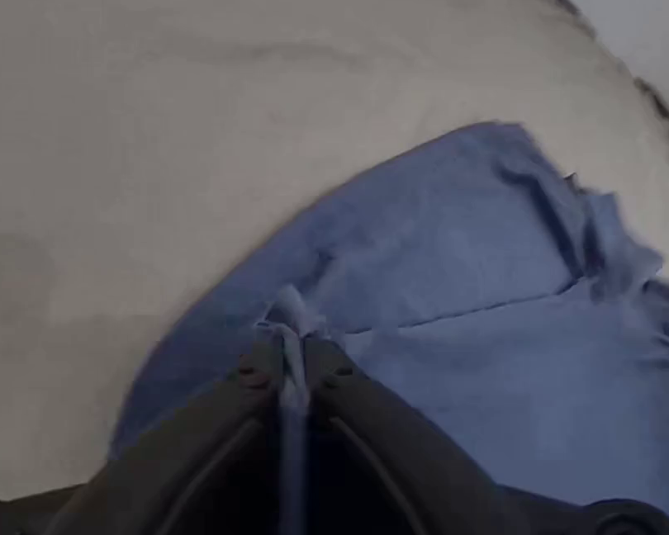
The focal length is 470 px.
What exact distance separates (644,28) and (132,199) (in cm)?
148.0

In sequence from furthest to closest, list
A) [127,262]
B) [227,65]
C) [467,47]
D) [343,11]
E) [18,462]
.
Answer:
[467,47] > [343,11] > [227,65] > [127,262] > [18,462]

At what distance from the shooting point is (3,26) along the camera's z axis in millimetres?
174

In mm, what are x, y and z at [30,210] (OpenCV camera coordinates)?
(-122, -17, 163)

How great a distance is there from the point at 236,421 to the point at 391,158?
0.796ft

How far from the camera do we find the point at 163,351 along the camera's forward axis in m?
0.176

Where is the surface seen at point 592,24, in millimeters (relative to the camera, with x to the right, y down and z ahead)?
(771, -647, 1101)

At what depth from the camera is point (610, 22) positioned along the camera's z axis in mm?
1083

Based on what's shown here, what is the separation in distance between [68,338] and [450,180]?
251 millimetres

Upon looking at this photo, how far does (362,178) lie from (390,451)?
20.7cm

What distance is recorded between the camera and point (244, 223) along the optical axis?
22.2cm

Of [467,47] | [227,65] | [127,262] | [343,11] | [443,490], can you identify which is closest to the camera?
[443,490]

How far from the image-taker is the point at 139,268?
184 mm

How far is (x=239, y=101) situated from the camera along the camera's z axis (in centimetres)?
24.9

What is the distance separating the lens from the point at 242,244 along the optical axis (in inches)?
8.54

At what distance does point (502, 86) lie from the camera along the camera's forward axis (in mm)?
475

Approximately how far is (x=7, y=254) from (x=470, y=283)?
241mm

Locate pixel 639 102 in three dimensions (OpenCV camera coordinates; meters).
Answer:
(0.803, -0.371, 1.005)

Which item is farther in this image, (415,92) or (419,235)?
(415,92)

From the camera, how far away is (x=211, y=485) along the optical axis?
71 millimetres

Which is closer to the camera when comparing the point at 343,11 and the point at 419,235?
the point at 419,235

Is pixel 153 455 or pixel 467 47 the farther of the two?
pixel 467 47

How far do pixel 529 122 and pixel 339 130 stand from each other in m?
0.292
